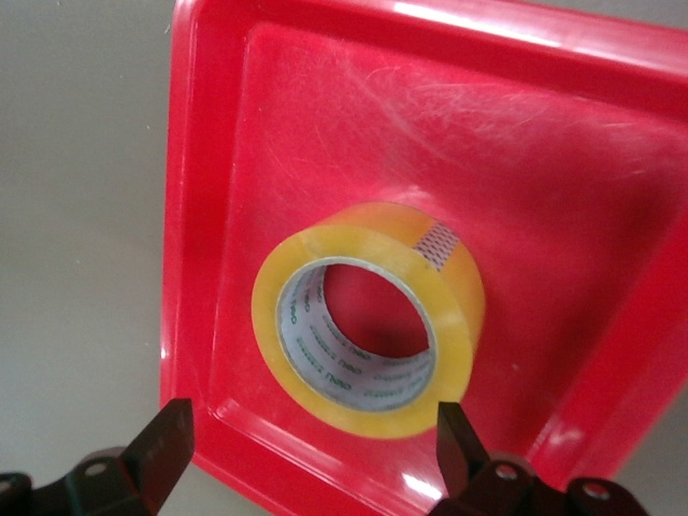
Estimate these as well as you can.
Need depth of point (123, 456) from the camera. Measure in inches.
4.4 inches or so.
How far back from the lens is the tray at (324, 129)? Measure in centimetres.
Maybe 21.9 centimetres.
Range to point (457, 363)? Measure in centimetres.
It's roughly 18.1 centimetres from the lens.
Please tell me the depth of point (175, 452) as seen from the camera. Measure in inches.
About 5.3 inches from the camera.
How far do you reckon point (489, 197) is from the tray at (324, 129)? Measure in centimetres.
I'd say 9.1 centimetres.
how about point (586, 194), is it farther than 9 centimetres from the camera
Yes.
